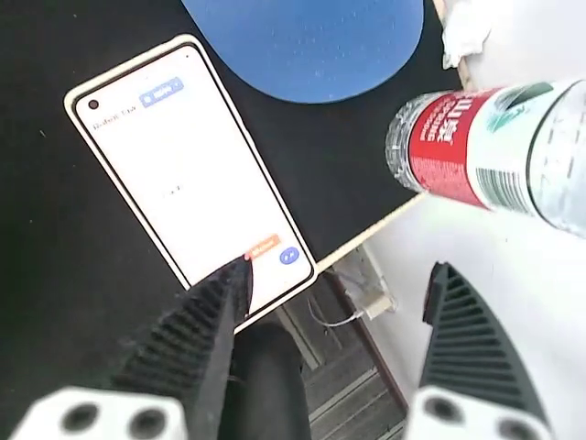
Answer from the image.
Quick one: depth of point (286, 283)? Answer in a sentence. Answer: Relative to the camera, point (286, 283) sits at a depth of 27 cm.
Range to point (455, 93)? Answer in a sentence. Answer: The z-distance from the camera to point (455, 93) is 24 cm.
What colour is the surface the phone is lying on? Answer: The surface under the phone is black.
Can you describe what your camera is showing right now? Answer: My gripper's two dark, ridged fingers are over the edge of a black tabletop that holds a smartphone with its screen lit, a rounded blue object and a labelled plastic bottle.
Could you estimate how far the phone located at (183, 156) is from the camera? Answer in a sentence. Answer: Measured from the camera, the phone located at (183, 156) is 23 cm away.
